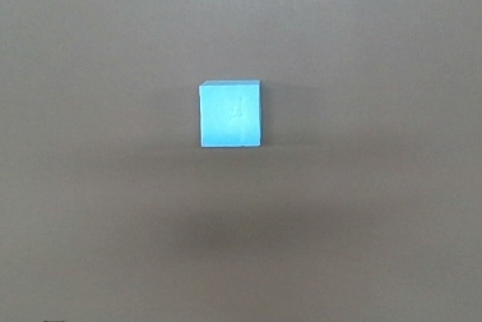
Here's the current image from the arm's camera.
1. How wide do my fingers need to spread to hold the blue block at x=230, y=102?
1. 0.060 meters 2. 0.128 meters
1
